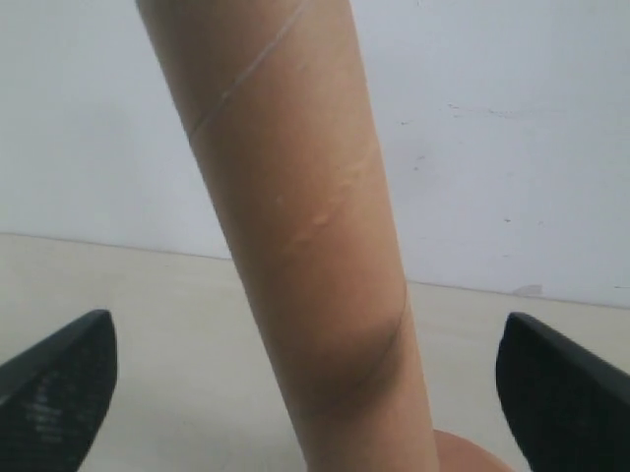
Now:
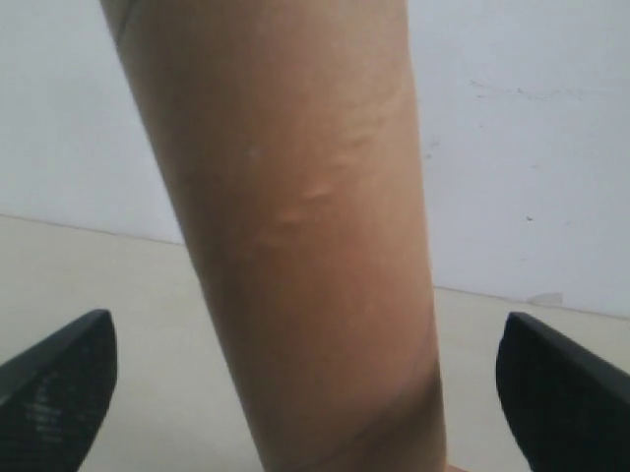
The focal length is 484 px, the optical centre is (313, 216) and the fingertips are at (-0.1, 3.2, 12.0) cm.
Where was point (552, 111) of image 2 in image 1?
[520, 127]
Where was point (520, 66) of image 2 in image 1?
[489, 90]
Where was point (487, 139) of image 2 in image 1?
[465, 151]
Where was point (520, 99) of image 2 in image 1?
[491, 118]
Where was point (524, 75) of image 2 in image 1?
[493, 97]
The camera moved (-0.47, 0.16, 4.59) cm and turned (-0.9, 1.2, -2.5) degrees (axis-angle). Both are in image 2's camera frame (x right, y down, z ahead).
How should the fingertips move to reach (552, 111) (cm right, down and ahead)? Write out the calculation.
Same point in image 1: (520, 127)
Lens distortion: small
With the camera's turn undone = (520, 127) rotated by (0.9, -1.2, 2.5) degrees = (512, 129)
Shift in x = 512 − 552 = -40 px
Pixels from centre = 512 − 313 = 199 px
Depth = (focal length × move right − pixels from centre × move ahead) ÷ shift = (484 × (-0.47) − 199 × 4.59) ÷ (-40) = (-227.48 − 913.41) ÷ (-40) = -1140.89 ÷ (-40) = 28.5 cm
Right of the camera ≈ 13.9 cm
Down from the camera ≈ -6.1 cm
From the fingertips = (right, down, depth) − fingertips = (13.9, -6.1, 28.5) − (-0.1, 3.2, 12.0) = (14.0, -9.3, 16.5) cm
Would the fingertips close on that exact spot? no
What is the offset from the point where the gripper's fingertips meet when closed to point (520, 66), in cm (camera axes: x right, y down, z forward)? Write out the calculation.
Same point in image 1: (489, 90)
Lens distortion: small
With the camera's turn undone = (489, 90) rotated by (0.9, -1.2, 2.5) degrees = (484, 90)
Shift in x = 484 − 520 = -36 px
Pixels from centre = 484 − 313 = 171 px
Depth = (focal length × move right − pixels from centre × move ahead) ÷ shift = (484 × (-0.47) − 171 × 4.59) ÷ (-36) = (-227.48 − 784.89) ÷ (-36) = -1012.37 ÷ (-36) = 28.1 cm
Right of the camera = (x − centre x) × depth ÷ focal length = (520 − 313) × 28.1 ÷ 484 = 12.0 cm
Down from the camera = (y − centre y) × depth ÷ focal length = (66 − 216) × 28.1 ÷ 484 = -8.7 cm
From the fingertips = (right, down, depth) − fingertips = (12.0, -8.7, 28.1) − (-0.1, 3.2, 12.0) = (12.1, -11.9, 16.1) cm
Would the fingertips close on that exact spot? no
